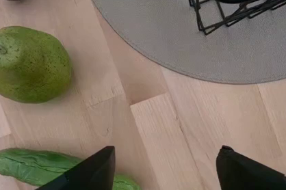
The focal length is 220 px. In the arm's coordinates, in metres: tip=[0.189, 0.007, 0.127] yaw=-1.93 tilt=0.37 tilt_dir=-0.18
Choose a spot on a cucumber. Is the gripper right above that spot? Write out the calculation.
Cucumber: at (43, 170)
Going straight down, the gripper lands at: (162, 137)
Gap right in the picture ≈ -0.114 m
Gap up in the picture ≈ -0.030 m
Picture right, in the arm's axes = (cos(yaw), sin(yaw)) = (cos(-1.93), sin(-1.93)) = (-0.352, -0.936)
Picture up, in the arm's axes = (-sin(yaw), cos(yaw)) = (0.936, -0.352)
Move = gap right × picture right + gap up × picture up = -0.114 × (-0.352, -0.936) + (-0.030) × (0.936, -0.352) = (0.012, 0.117) m
Target = tip + move = (0.189, 0.007) + (0.012, 0.117) = (0.201, 0.124) m
Length of the move = √(0.012² + 0.117²) = 0.118 m
Lined up (within 0.02 m)? 0.118 ≥ 0.02, so no
